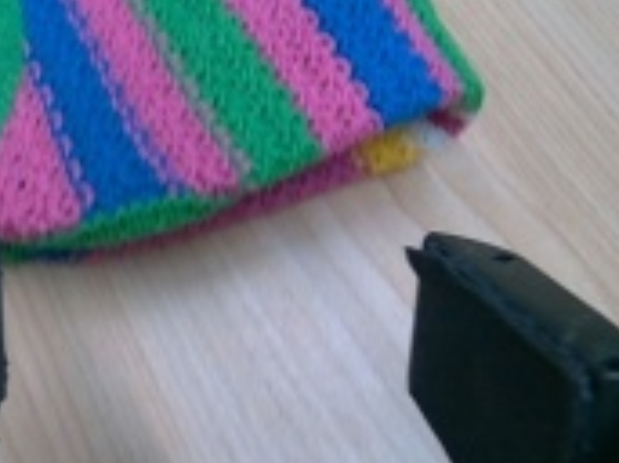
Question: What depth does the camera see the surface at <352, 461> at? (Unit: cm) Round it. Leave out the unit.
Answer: 16

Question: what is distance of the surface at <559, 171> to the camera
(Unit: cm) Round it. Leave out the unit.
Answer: 21

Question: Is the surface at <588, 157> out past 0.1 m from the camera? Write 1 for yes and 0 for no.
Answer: 1

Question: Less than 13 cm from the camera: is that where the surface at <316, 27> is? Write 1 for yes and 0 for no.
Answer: 0

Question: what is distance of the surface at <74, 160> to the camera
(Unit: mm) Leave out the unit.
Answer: 147

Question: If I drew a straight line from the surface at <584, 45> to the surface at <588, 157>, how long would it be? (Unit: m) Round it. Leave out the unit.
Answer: 0.04

